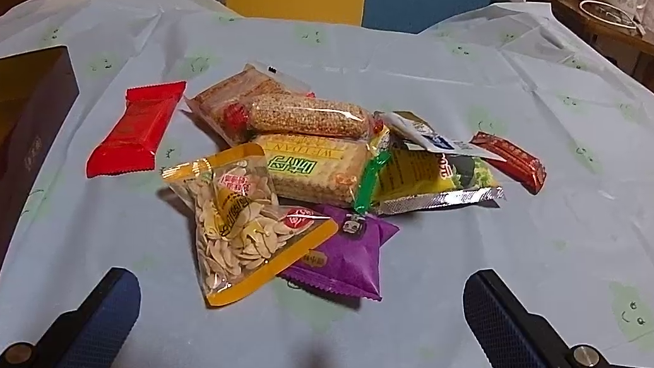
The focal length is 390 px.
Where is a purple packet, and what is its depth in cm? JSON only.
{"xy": [343, 252], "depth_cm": 20.4}
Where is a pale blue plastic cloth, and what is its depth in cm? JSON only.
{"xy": [589, 195], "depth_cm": 28.8}
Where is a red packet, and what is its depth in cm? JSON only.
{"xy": [137, 129], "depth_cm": 29.0}
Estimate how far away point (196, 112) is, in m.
0.320
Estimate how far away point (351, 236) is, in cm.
21.0
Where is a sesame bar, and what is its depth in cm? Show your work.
Pixel: (311, 118)
Edges: (248, 112), (374, 120)
Size in the image = √((374 − 248)² + (120 − 112)²) = 126 px
Actual size ≈ 9.6 cm
Depth = focal length × actual size ÷ size in the image = 390 × 9.6 ÷ 126 = 29.7 cm
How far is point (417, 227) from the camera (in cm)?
25.3
